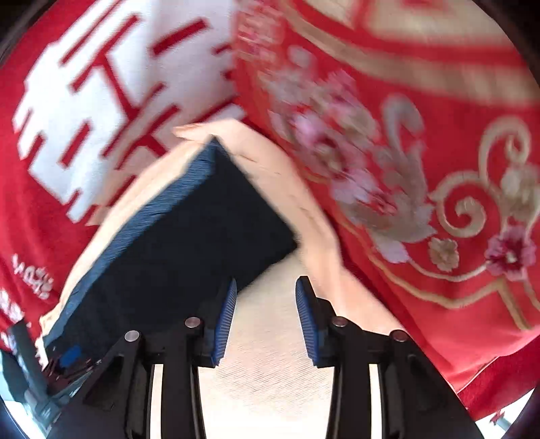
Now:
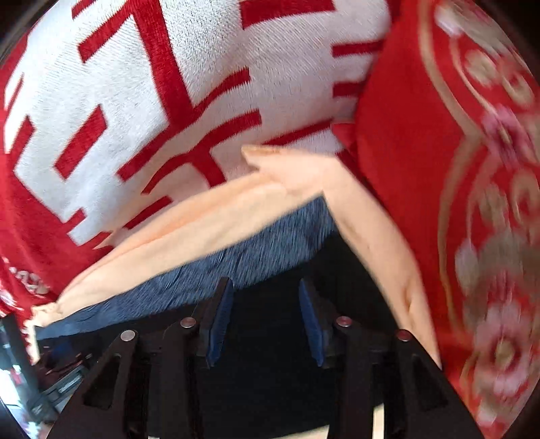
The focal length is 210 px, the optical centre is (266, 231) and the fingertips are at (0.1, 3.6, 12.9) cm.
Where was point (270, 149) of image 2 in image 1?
[192, 125]
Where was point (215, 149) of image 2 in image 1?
[156, 132]
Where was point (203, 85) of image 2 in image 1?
[141, 95]
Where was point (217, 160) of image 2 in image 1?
[159, 139]
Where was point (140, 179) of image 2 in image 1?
[114, 159]
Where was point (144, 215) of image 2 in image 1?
[119, 192]
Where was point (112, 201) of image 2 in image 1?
[98, 178]
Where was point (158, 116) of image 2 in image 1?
[120, 118]
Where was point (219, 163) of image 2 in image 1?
[162, 141]
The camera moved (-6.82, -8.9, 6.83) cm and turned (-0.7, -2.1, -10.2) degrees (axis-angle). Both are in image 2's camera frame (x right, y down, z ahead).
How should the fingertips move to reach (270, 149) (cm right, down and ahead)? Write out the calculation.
Same point in image 1: (192, 125)
Lens distortion: too large to triangulate
Estimated depth ≈ 18.7 cm
Right of the camera ≈ 0.3 cm
Down from the camera ≈ -7.8 cm
Offset = (right, down, depth) - fingertips = (0.3, -7.8, 18.7) - (0.1, 3.6, 12.9) = (0.2, -11.4, 5.8) cm
If I closed now, would that point be between the fingertips? no
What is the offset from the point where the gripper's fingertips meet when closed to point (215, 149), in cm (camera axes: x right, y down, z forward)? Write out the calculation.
Same point in image 1: (156, 132)
Lens distortion: too large to triangulate
Estimated depth ≈ 16.6 cm
Right of the camera ≈ -4.4 cm
Down from the camera ≈ -7.1 cm
Offset = (right, down, depth) - fingertips = (-4.4, -7.1, 16.6) - (0.1, 3.6, 12.9) = (-4.5, -10.7, 3.7) cm
If I closed now, would that point be between the fingertips? no
